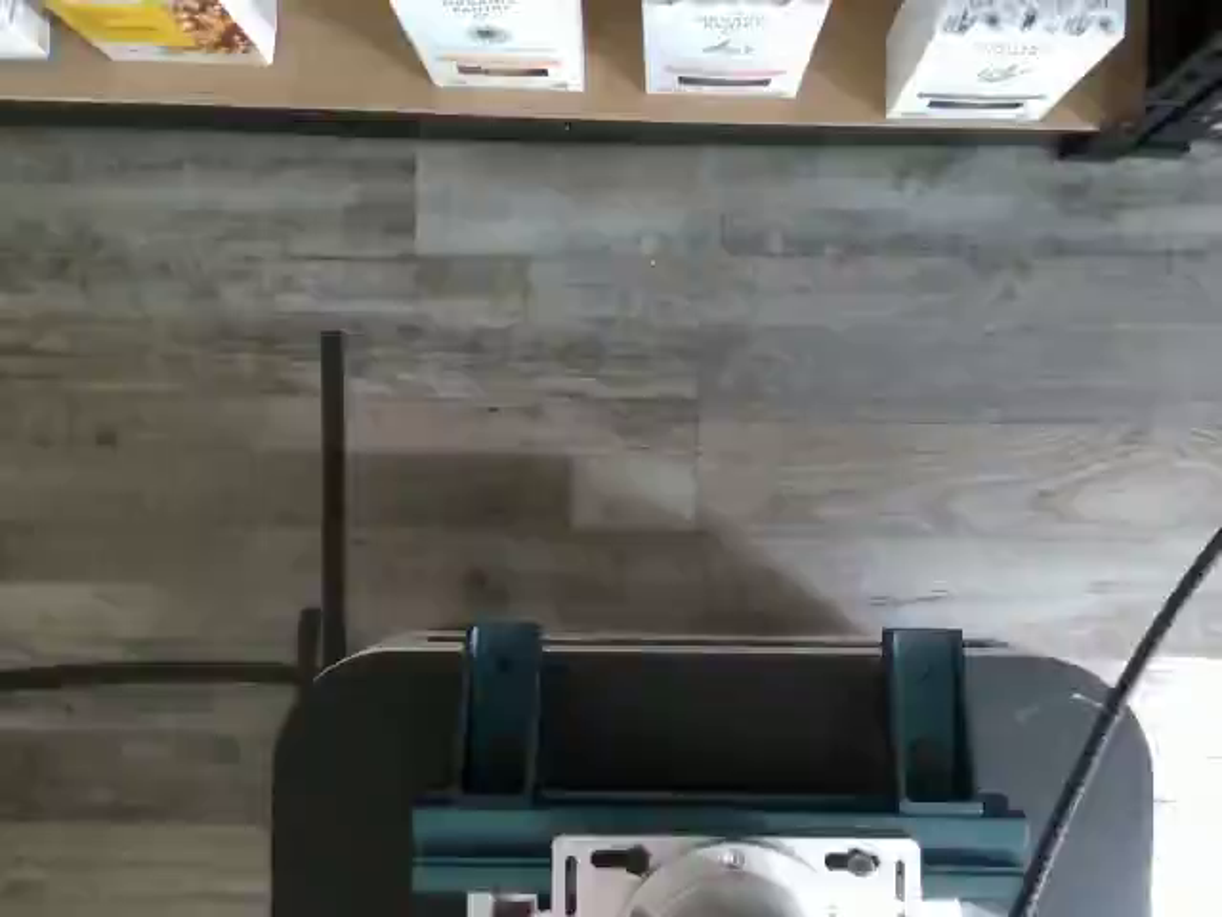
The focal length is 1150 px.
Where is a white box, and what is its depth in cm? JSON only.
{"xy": [965, 58], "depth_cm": 77.3}
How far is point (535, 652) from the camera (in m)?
0.648
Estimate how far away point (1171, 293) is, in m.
0.981
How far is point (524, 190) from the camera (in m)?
0.995
